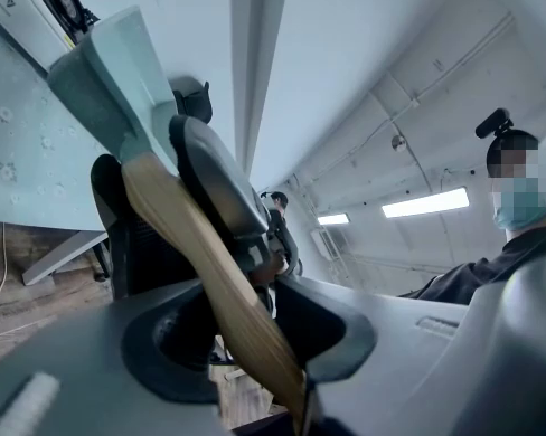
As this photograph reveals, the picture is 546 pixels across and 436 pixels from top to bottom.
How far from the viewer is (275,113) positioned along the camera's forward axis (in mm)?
1133

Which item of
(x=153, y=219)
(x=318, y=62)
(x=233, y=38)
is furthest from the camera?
(x=318, y=62)

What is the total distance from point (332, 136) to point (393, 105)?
3.941ft

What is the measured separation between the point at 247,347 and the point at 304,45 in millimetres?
1067

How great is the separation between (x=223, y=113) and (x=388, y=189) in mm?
2690

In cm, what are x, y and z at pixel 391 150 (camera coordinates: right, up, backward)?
(166.9, 87.7, -204.6)

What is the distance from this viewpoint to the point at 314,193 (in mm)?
4541

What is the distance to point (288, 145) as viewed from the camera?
2.036 m

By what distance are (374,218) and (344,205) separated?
2.535 ft

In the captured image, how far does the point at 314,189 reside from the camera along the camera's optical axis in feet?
14.490

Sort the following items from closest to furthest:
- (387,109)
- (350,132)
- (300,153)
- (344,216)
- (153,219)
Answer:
(153,219) < (387,109) < (350,132) < (300,153) < (344,216)

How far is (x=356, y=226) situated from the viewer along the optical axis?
385.4cm

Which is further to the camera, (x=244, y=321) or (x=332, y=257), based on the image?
(x=332, y=257)

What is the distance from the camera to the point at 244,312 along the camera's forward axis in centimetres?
7.4

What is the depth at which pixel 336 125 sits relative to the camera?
2232mm

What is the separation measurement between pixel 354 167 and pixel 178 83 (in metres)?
2.987

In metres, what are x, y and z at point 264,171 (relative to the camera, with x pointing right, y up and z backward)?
(-0.129, 0.762, -2.703)

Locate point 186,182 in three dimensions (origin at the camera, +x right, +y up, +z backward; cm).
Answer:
(-4.3, 1.7, -7.6)

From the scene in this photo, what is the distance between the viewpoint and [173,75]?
1.722ft

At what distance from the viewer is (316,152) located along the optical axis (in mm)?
3247

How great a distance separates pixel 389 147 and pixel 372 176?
67.5 cm

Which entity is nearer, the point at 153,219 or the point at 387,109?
the point at 153,219
